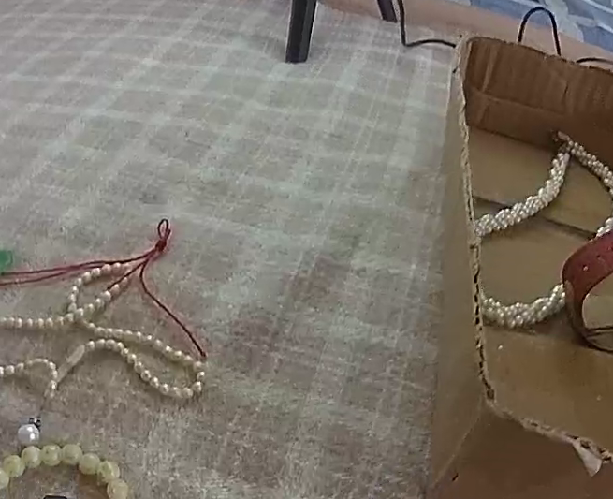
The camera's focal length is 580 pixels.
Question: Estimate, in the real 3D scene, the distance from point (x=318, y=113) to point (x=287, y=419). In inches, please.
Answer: 8

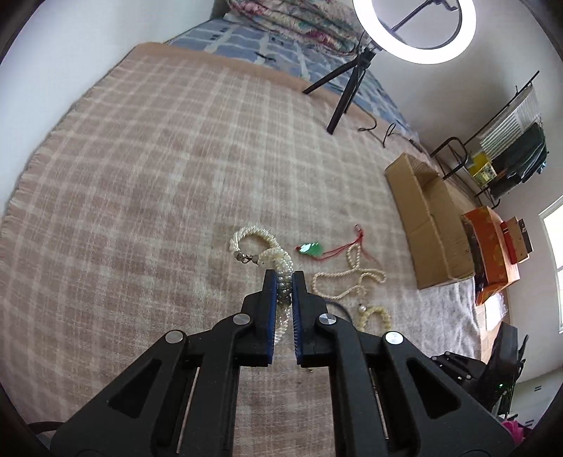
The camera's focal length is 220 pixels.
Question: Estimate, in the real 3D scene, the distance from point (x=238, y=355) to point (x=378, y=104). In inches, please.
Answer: 37

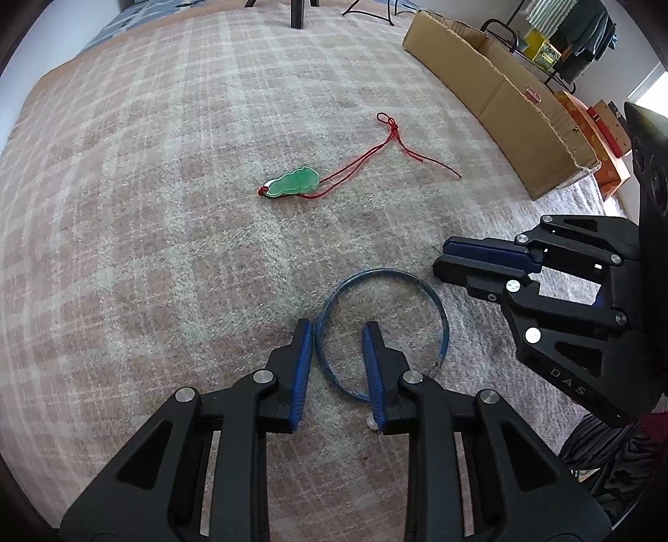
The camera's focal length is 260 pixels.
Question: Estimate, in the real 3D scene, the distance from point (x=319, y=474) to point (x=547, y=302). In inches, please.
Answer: 5

